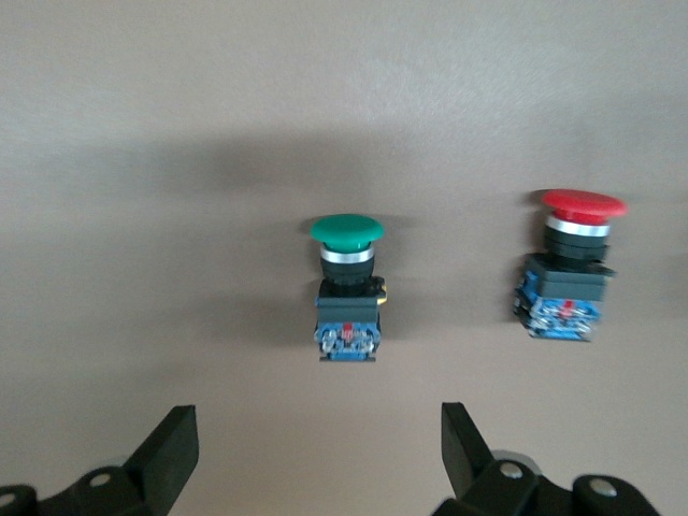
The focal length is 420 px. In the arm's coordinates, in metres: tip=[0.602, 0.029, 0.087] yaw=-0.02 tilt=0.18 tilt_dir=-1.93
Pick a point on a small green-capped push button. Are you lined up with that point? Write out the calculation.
Small green-capped push button: at (346, 288)
Going straight down, the gripper lands at: (332, 336)
Gap right in the picture ≈ 0.007 m
Gap up in the picture ≈ 0.026 m
Picture right, in the arm's axes = (cos(yaw), sin(yaw)) = (cos(-0.02), sin(-0.02)) = (1.000, -0.020)
Picture up, in the arm's axes = (-sin(yaw), cos(yaw)) = (0.020, 1.000)
Move = gap right × picture right + gap up × picture up = 0.007 × (1.000, -0.020) + 0.026 × (0.020, 1.000) = (0.008, 0.026) m
Target = tip + move = (0.602, 0.029) + (0.008, 0.026) = (0.610, 0.055) m
Distance to move = √(0.008² + 0.026²) = 0.027 m
Lined up (within 0.02 m)? 0.027 ≥ 0.02, so no
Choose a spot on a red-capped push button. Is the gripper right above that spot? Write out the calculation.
Red-capped push button: at (570, 263)
Going straight down, the gripper lands at: (332, 336)
Gap right in the picture ≈ 0.123 m
Gap up in the picture ≈ 0.039 m
Picture right, in the arm's axes = (cos(yaw), sin(yaw)) = (cos(-0.02), sin(-0.02)) = (1.000, -0.020)
Picture up, in the arm's axes = (-sin(yaw), cos(yaw)) = (0.020, 1.000)
Move = gap right × picture right + gap up × picture up = 0.123 × (1.000, -0.020) + 0.039 × (0.020, 1.000) = (0.124, 0.037) m
Target = tip + move = (0.602, 0.029) + (0.124, 0.037) = (0.726, 0.066) m
Distance to move = √(0.124² + 0.037²) = 0.129 m
Lined up (within 0.02 m)? 0.129 ≥ 0.02, so no
